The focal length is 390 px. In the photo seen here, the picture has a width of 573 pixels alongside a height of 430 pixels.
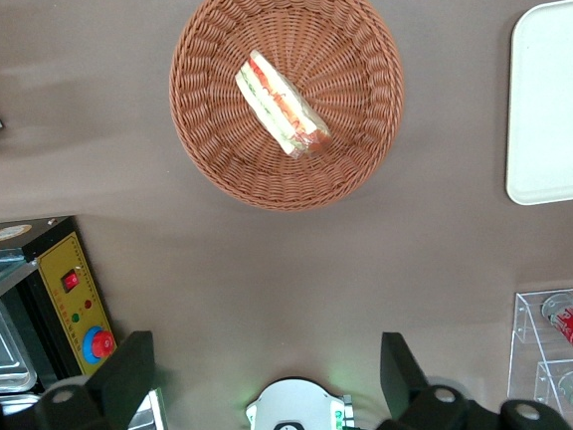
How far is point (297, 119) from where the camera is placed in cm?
42.7

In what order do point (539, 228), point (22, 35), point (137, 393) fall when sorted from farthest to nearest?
1. point (539, 228)
2. point (22, 35)
3. point (137, 393)

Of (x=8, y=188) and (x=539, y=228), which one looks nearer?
(x=539, y=228)

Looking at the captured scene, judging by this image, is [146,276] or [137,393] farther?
[146,276]

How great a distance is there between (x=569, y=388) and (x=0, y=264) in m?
0.837

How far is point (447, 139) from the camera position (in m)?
0.536

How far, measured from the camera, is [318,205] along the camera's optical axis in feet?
1.737

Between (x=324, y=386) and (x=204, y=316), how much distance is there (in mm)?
268

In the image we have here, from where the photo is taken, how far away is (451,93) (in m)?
0.512

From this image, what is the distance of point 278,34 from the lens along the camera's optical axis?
0.491m

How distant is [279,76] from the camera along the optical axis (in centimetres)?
45.8

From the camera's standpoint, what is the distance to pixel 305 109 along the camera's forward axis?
0.434 metres

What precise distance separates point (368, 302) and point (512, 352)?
0.911 ft

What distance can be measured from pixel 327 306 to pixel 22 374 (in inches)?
18.49

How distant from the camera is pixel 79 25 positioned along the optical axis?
51.6 centimetres

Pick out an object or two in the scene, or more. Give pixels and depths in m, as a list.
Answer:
- basket [287, 183]: 0.553 m

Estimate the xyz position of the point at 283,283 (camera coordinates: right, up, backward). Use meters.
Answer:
(-0.005, -0.113, -0.643)

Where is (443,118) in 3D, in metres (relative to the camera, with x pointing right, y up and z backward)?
(0.217, 0.133, -0.525)
